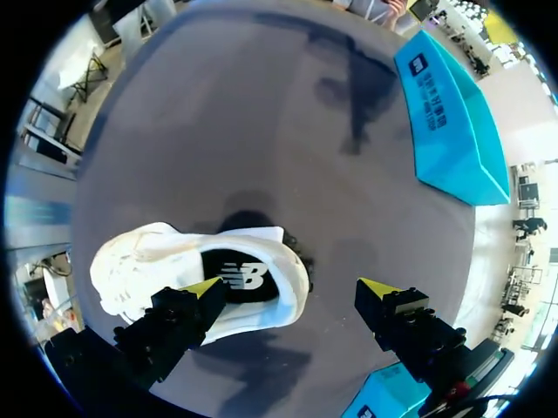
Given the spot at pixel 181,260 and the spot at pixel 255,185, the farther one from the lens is the spot at pixel 255,185.
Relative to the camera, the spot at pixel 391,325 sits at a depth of 0.06 m.
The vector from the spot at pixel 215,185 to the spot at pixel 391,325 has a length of 0.22 m.
